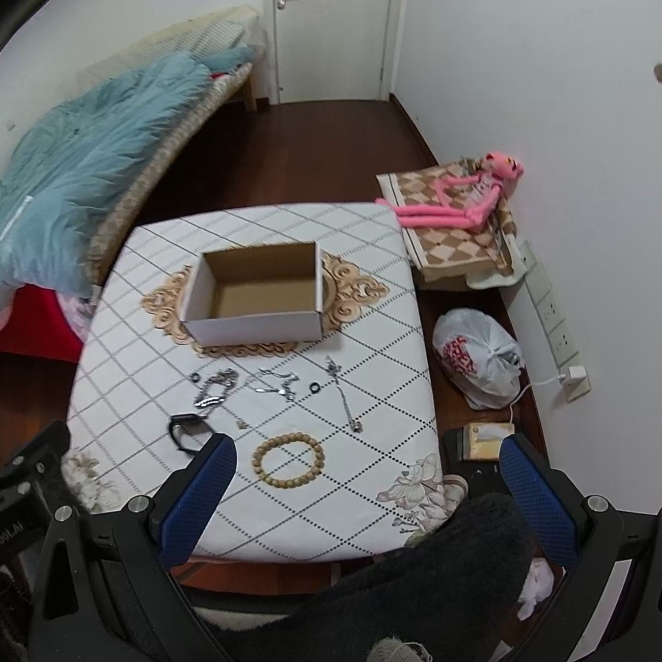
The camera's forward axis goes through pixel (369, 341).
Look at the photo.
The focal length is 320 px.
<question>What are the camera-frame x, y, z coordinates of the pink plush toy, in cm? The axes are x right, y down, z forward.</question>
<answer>32.7, -38.7, 75.6</answer>
